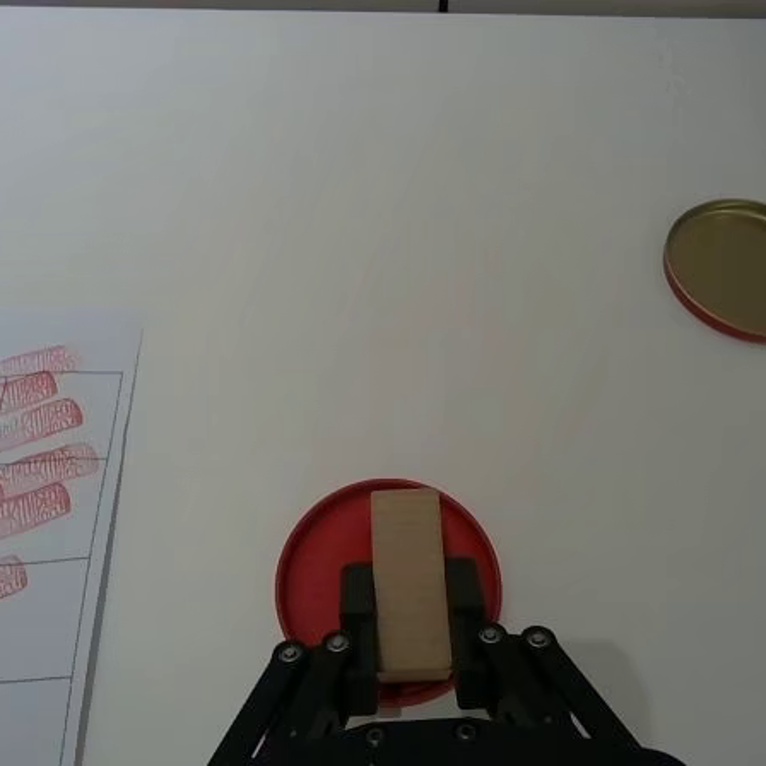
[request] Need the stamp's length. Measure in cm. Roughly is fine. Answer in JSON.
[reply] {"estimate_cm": 4}
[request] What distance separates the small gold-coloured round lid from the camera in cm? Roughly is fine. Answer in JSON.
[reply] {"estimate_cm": 25}
